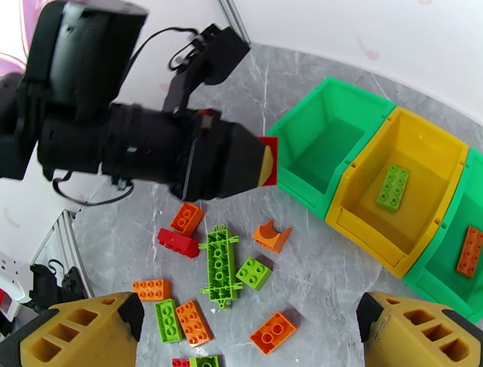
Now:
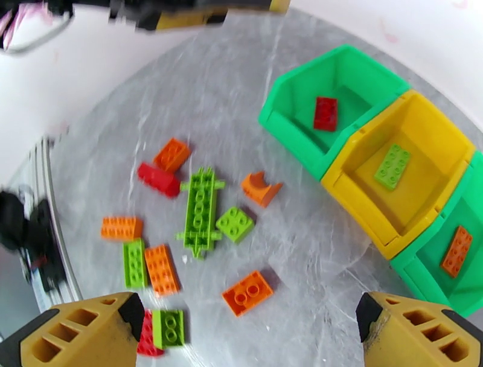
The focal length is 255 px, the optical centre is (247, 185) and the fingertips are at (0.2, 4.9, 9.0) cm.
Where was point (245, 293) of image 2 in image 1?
[270, 333]
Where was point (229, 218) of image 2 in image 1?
[247, 268]
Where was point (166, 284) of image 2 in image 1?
[199, 334]
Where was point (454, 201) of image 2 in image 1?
[454, 207]
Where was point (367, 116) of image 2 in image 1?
[358, 146]
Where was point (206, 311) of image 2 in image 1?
[238, 354]
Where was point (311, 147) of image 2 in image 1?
[311, 189]
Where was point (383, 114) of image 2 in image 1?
[372, 142]
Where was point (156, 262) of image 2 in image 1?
[187, 317]
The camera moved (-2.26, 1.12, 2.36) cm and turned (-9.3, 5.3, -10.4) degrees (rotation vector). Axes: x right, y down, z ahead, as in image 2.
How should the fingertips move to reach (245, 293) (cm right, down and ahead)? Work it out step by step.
Match in image 1: (270, 333)
Lens distortion: small
Without the rotation = (270, 333) rotated by (9.3, -5.3, 10.4) degrees = (224, 282)
Disparity in x = 224 - 245 = -21 px
Pixels from centre = 224 - 247 = -23 px
Depth = (focal length * move right - pixels from centre * move ahead) / disparity = (255 * (-2.26) - (-23) * 2.36) / (-21) = (-576.3 - (-54.28)) / (-21) = -522.02 / (-21) = 24.9 cm
Right of the camera ≈ -0.3 cm
Down from the camera ≈ 11.3 cm
From the fingertips = (right, down, depth) - fingertips = (-0.3, 11.3, 24.9) - (0.2, 4.9, 9.0) = (-0.5, 6.4, 15.9) cm
Between the fingers? no
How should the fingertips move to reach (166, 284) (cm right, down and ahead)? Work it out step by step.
Match in image 1: (199, 334)
Lens distortion: too large to triangulate
Depth ≈ 27.7 cm
Right of the camera ≈ -9.7 cm
Down from the camera ≈ 11.9 cm
From the fingertips = (right, down, depth) - fingertips = (-9.7, 11.9, 27.7) - (0.2, 4.9, 9.0) = (-9.9, 7.0, 18.7) cm
Between the fingers? no
